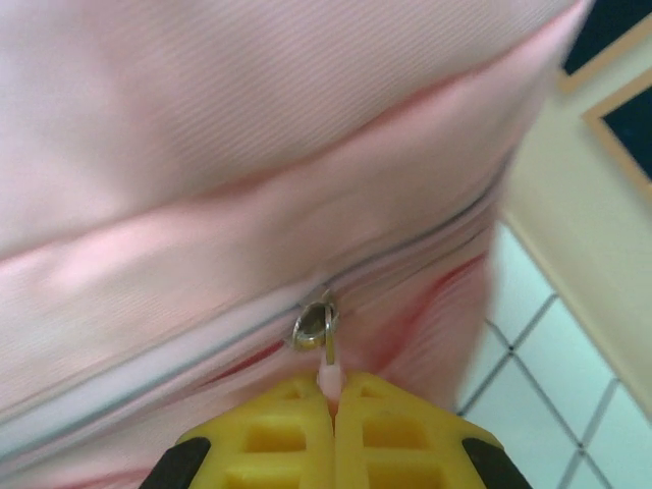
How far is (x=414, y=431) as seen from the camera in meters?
0.069

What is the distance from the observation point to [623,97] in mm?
319

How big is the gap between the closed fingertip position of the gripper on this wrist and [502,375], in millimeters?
289

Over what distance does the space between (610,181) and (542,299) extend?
0.399 feet

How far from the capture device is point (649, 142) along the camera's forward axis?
1.049 ft

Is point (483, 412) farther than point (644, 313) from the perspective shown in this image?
No

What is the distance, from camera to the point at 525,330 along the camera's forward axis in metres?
0.364

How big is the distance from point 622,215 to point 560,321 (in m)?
0.112

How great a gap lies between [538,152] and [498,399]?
22.8 cm

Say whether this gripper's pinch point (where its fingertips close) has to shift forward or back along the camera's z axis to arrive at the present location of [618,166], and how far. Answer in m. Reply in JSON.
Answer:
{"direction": "forward", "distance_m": 0.248}

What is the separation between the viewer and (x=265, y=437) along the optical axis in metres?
0.071

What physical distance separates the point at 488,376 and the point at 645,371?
196 mm

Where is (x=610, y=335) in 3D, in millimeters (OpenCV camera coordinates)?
(286, 87, 400)

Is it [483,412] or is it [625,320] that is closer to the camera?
[483,412]

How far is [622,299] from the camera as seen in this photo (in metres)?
0.380

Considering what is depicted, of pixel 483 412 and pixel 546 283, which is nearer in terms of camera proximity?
pixel 483 412

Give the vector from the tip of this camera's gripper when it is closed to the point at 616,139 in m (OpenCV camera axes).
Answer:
(0.242, -0.126, 0.240)

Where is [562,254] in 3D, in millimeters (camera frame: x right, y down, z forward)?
(237, 5, 399)

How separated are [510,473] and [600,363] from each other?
0.425m

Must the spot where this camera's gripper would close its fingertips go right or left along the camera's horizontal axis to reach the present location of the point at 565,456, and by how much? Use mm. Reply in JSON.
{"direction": "right", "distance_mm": 197}

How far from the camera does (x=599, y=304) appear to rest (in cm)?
39.5

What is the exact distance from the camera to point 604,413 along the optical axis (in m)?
0.368

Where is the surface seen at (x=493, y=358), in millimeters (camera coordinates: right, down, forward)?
(141, 92, 335)

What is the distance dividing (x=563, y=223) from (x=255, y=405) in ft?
1.311

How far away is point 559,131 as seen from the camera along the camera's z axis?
1.178 ft
